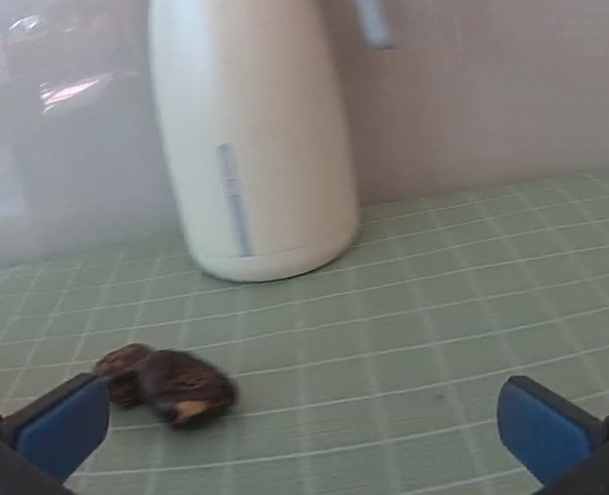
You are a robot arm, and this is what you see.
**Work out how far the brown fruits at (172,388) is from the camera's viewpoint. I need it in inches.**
10.9 inches

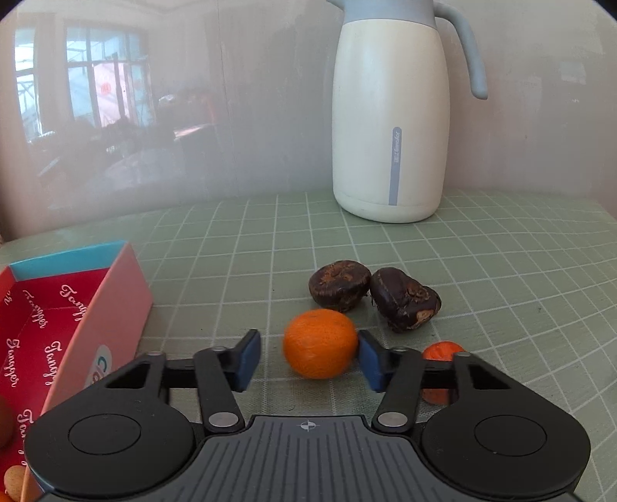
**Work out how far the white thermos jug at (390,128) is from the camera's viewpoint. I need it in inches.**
9.1 inches

